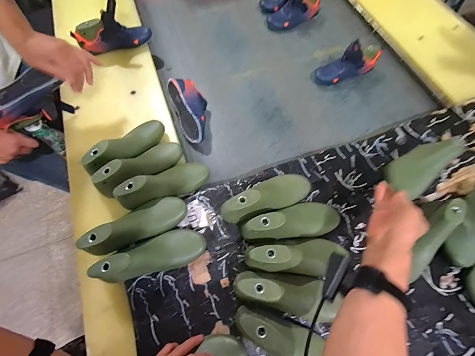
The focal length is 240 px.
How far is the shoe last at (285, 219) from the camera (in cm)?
48.5
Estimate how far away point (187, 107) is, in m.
0.628
